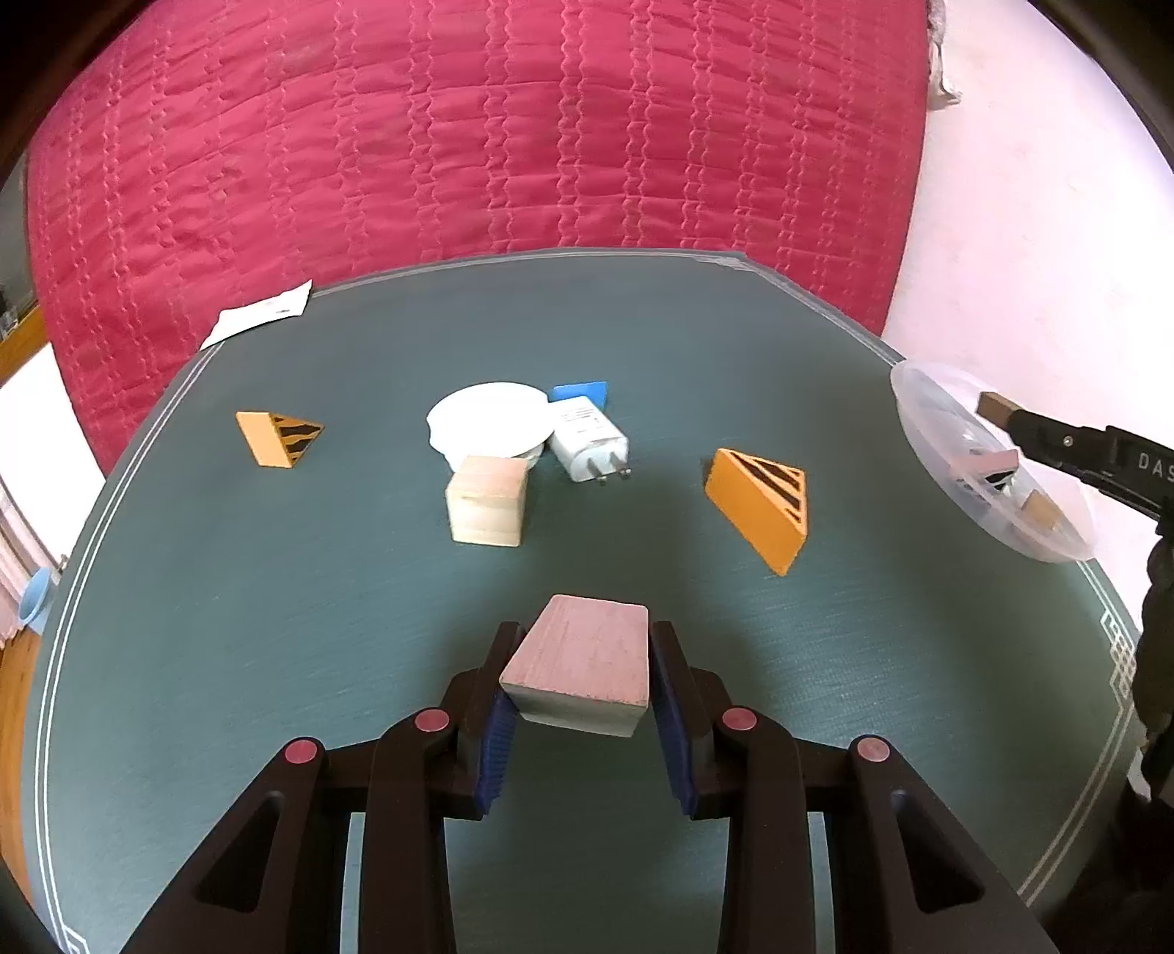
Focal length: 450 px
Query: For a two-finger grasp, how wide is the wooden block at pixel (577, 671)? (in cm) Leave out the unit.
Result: 2.8
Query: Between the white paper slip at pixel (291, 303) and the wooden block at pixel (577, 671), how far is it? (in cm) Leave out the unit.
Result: 56.8
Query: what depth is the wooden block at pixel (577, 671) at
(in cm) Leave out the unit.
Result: 8.9
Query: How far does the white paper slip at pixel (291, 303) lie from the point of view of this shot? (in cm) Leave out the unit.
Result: 41.7
